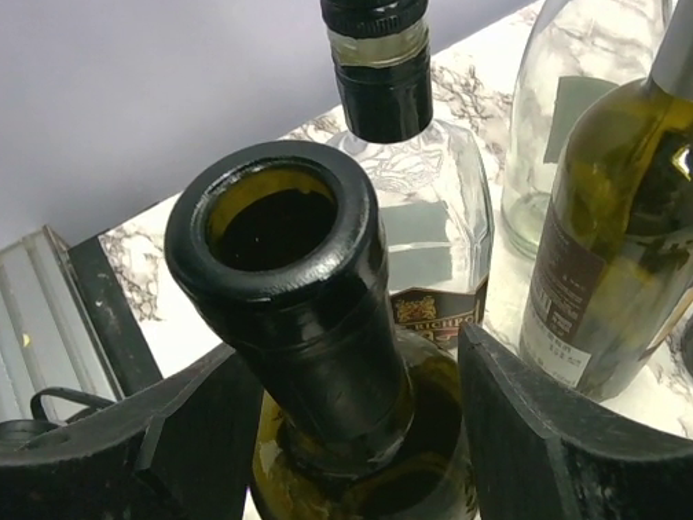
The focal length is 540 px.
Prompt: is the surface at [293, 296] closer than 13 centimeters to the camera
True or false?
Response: True

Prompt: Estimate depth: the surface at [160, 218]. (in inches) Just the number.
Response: 19.0

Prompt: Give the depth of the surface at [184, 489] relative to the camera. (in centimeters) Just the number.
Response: 9.0

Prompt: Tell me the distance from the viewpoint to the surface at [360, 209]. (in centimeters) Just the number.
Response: 7.0

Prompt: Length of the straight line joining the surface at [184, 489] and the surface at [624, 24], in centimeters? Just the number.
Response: 26.9

